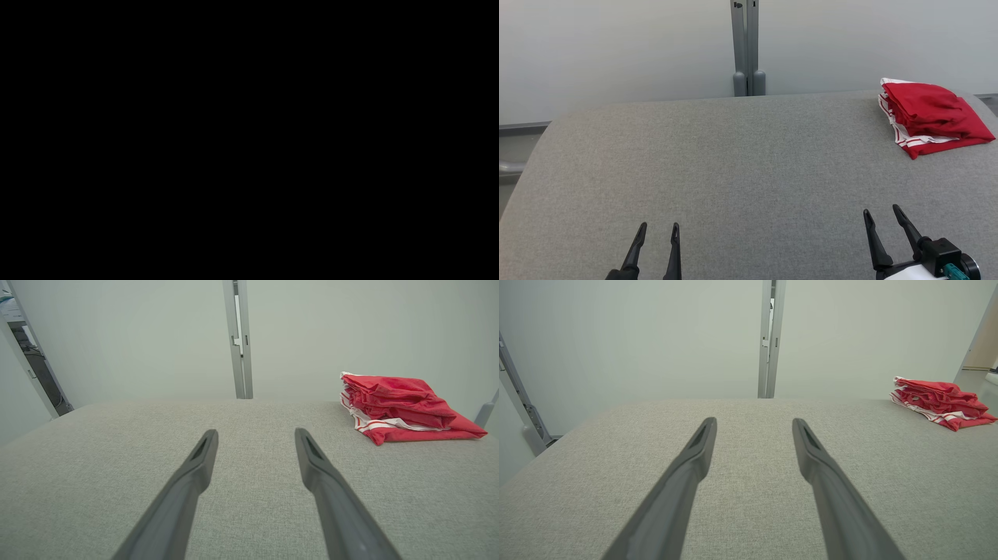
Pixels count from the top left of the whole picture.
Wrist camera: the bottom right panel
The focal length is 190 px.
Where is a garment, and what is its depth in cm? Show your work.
Pixel: (941, 403)
Edges: (936, 422), (952, 383)
Span in the image = √((952 − 936)² + (422 − 383)²) = 42 px
Real span ≈ 9.6 cm
Depth = focal length × real span ÷ span in the image = 190 × 9.6 ÷ 42 = 43.4 cm
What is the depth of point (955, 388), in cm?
39.9
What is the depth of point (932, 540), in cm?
20.6
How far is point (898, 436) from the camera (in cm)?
36.8
